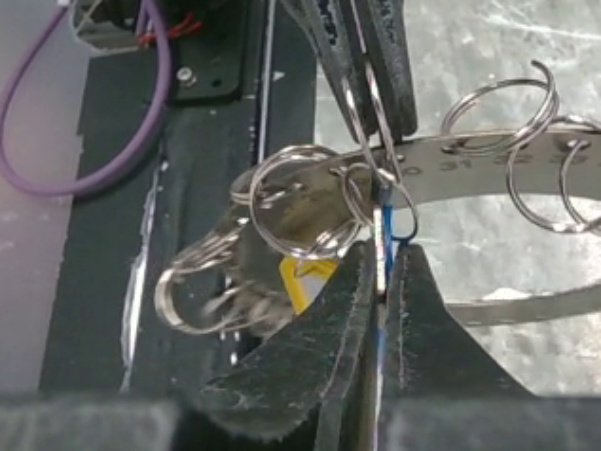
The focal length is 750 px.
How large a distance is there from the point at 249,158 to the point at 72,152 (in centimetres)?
12.4

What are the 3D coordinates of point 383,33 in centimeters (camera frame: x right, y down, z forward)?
(1.4, -3.2, 12.2)

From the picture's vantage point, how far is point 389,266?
0.428 feet

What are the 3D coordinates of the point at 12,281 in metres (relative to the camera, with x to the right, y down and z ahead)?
(-0.177, 0.033, 0.497)

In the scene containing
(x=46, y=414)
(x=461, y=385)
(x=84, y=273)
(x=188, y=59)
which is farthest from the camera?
(x=188, y=59)

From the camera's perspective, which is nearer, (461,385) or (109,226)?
(461,385)

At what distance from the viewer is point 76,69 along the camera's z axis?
55.4 centimetres

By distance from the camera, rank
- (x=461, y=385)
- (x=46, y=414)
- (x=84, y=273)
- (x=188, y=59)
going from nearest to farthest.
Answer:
(x=46, y=414)
(x=461, y=385)
(x=84, y=273)
(x=188, y=59)

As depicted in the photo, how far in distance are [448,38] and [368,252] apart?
38.6cm

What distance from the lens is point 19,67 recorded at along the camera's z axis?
566mm

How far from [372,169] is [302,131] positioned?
1.166 ft

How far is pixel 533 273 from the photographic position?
412 mm

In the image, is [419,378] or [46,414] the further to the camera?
[419,378]

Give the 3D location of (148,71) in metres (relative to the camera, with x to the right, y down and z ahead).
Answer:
(-0.104, -0.108, 0.533)

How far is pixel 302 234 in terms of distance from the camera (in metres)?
0.165

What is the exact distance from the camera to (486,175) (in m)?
0.137

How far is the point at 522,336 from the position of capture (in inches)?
15.76

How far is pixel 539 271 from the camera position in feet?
1.350

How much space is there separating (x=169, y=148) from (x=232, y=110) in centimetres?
4.8

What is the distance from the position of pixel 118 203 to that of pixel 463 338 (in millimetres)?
427

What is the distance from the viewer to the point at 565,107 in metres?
0.447

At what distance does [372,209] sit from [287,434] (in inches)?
4.15
